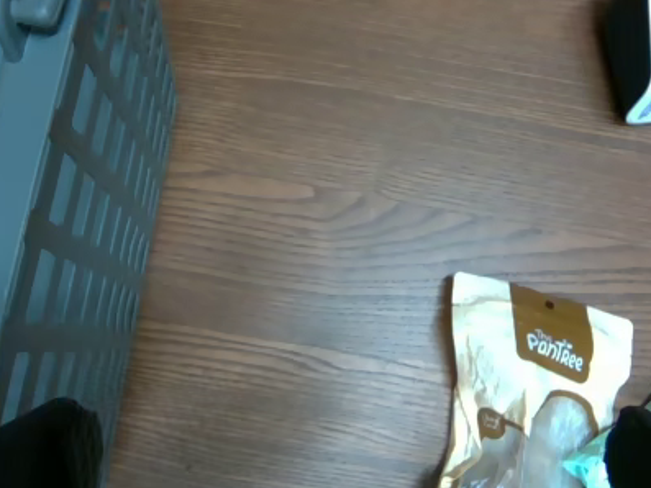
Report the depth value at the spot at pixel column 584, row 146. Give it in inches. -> 17 inches
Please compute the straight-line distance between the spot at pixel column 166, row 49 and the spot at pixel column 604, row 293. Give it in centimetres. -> 37 centimetres
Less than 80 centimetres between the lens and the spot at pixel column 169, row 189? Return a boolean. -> true
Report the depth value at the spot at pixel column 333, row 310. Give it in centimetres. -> 40 centimetres
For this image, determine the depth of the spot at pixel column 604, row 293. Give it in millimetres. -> 415 millimetres
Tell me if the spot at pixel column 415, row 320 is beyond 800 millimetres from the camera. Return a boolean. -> false
